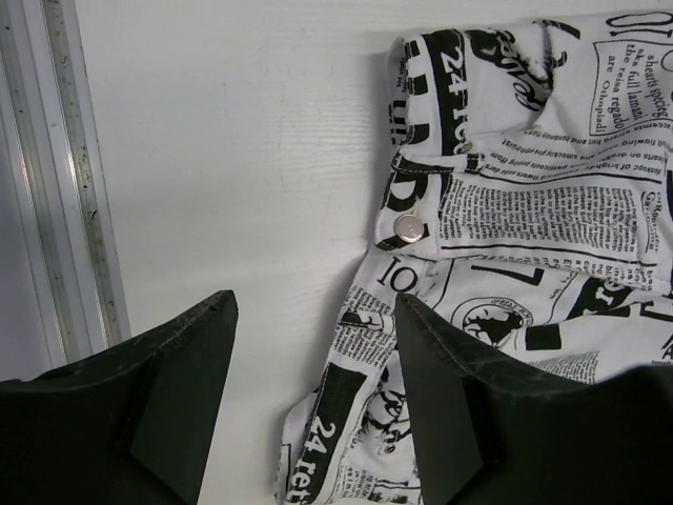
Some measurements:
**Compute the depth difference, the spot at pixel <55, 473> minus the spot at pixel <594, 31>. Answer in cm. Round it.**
about -19 centimetres

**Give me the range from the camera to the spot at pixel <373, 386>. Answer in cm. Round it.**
about 26 centimetres

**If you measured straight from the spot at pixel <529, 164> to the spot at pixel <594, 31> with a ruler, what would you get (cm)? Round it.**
about 9 centimetres

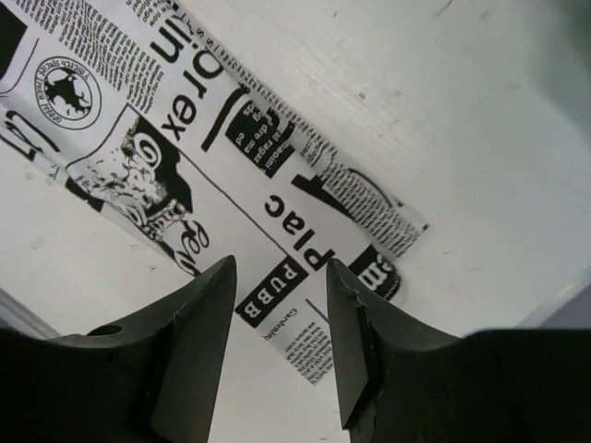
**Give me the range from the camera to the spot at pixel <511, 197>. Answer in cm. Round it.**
about 24 centimetres

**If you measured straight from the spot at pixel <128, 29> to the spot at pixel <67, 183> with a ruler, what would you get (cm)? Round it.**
about 12 centimetres

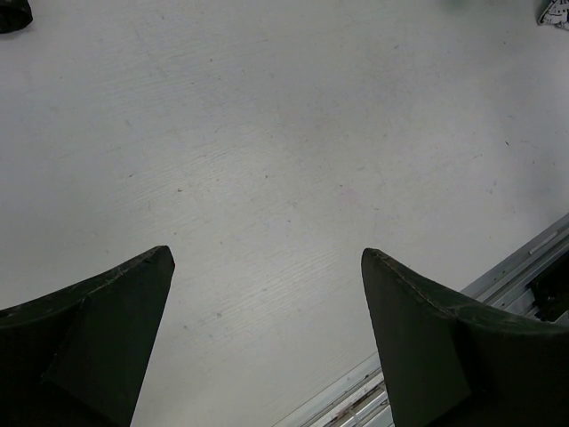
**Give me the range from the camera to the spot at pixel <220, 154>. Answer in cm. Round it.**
about 37 centimetres

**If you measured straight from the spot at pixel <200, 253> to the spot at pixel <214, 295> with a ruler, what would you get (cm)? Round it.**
about 4 centimetres

